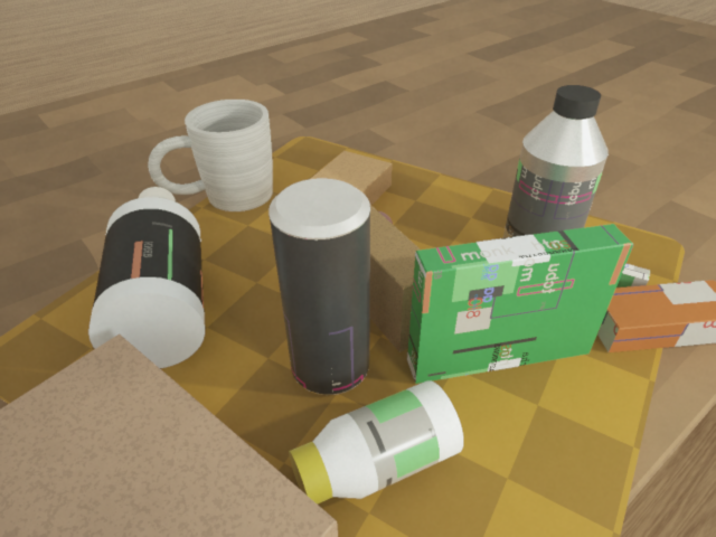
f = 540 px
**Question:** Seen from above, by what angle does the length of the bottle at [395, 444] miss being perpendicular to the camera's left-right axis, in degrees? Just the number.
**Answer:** 65

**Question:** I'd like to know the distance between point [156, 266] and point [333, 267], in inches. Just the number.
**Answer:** 5.4

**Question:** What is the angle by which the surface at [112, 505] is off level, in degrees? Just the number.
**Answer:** 0

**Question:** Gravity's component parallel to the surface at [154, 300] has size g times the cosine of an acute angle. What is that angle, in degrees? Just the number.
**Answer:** 0

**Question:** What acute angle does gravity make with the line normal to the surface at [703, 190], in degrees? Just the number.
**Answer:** 0

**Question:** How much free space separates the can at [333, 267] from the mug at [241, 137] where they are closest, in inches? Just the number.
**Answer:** 7.0

